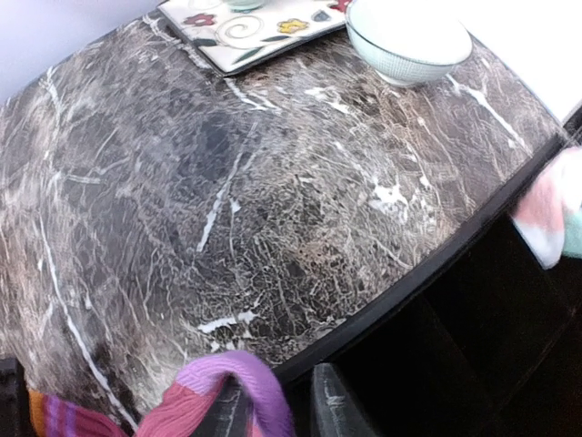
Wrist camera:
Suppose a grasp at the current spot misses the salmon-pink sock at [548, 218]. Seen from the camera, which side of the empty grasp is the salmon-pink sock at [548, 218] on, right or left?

right

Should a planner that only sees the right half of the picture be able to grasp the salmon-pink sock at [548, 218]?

yes

